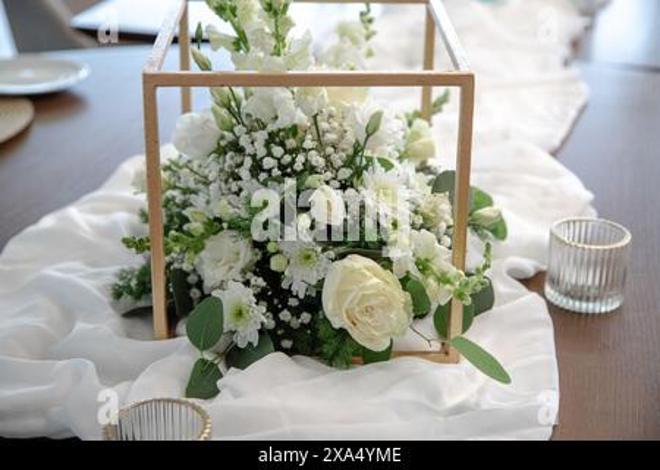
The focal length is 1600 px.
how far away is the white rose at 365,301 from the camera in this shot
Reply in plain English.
It's 4 ft away.
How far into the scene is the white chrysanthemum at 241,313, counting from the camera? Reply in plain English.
It's roughly 4 ft from the lens.
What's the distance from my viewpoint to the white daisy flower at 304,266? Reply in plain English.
It's about 4 ft away.
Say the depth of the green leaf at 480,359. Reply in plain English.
Roughly 4 ft from the viewpoint.
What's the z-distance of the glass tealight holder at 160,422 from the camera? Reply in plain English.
Its depth is about 4 ft.
